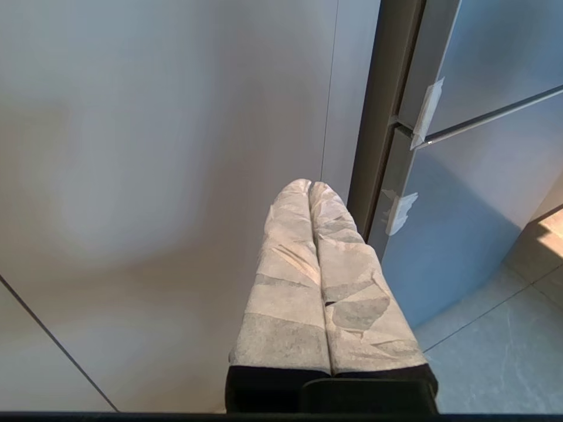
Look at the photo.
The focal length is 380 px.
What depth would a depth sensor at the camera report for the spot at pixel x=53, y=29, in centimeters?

32.1

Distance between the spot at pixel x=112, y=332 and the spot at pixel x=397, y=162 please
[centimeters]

54.4

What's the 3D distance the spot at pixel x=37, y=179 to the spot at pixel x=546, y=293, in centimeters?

153.3

